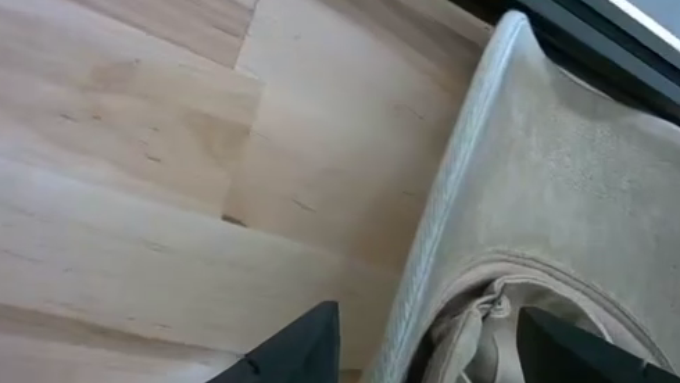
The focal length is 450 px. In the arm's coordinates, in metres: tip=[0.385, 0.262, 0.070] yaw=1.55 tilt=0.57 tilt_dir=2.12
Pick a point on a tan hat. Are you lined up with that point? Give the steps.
Tan hat: pixel (591, 219)
Going straight down, the gripper lands at: (353, 294)
Offset right in the image ≈ 0.088 m
Offset up in the image ≈ 0.026 m
Image right, in the arm's axes = (cos(yaw), sin(yaw)) = (cos(1.55), sin(1.55)) = (0.021, 1.000)
Image up, in the arm's axes = (-sin(yaw), cos(yaw)) = (-1.000, 0.021)
Move = offset right · image right + offset up · image up = 0.088 · (0.021, 1.000) + 0.026 · (-1.000, 0.021) = (-0.024, 0.089) m
New position = tip + move = (0.385, 0.262) + (-0.024, 0.089) = (0.361, 0.351) m
Length of the move = √((-0.024)² + 0.089²) = 0.092 m
Lined up (within 0.02 m)? 0.092 ≥ 0.02, so no
